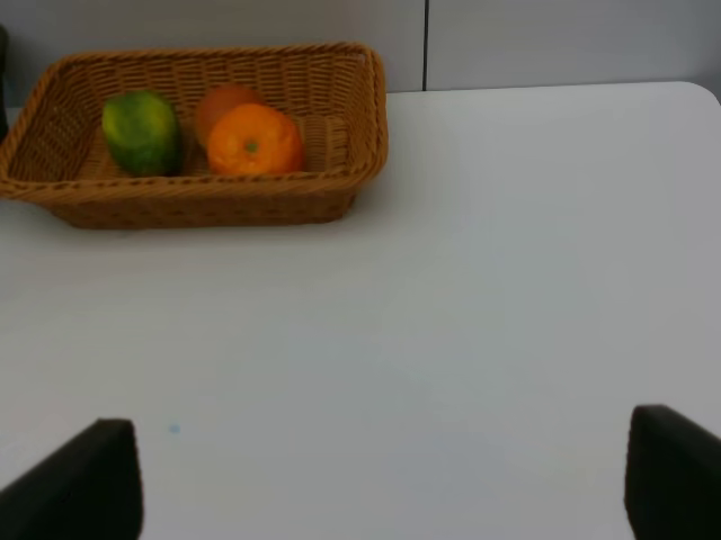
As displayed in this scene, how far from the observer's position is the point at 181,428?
0.429m

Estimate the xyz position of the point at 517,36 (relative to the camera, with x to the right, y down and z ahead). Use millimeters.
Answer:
(149, -226, 646)

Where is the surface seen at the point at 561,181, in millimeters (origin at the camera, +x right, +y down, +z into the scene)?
(171, -79, 578)

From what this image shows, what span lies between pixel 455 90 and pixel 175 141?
0.289 meters

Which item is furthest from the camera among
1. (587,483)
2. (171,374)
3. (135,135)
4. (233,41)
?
(233,41)

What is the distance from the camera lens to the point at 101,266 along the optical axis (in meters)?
0.534

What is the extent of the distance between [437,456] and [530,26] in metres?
0.428

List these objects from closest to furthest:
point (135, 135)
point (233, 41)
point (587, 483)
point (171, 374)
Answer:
point (587, 483) → point (171, 374) → point (135, 135) → point (233, 41)

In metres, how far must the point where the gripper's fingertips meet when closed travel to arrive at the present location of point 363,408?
0.316

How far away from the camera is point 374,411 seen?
16.90 inches

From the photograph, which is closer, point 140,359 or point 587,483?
point 587,483

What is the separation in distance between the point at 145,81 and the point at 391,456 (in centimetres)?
41.7

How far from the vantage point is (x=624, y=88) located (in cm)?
67.2

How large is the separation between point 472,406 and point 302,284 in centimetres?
16.0

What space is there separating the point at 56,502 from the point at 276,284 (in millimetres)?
421

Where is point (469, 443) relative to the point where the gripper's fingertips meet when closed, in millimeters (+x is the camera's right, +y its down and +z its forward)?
(61, 71, 290)

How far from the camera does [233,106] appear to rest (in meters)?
0.553

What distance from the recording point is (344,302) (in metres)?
0.495

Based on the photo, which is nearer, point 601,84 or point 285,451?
point 285,451

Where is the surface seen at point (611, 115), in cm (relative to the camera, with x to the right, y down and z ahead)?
(23.6, -15.0, 64.3)

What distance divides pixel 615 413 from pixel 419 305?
147 mm

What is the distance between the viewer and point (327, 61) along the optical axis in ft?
2.028

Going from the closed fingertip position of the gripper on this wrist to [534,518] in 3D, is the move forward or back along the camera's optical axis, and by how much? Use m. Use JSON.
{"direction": "forward", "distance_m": 0.257}

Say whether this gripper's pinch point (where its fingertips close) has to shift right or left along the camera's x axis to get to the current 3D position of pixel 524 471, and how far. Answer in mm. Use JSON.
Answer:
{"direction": "right", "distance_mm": 91}

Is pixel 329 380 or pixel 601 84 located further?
pixel 601 84

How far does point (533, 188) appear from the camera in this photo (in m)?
0.574

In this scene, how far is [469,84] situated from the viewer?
68.4 cm
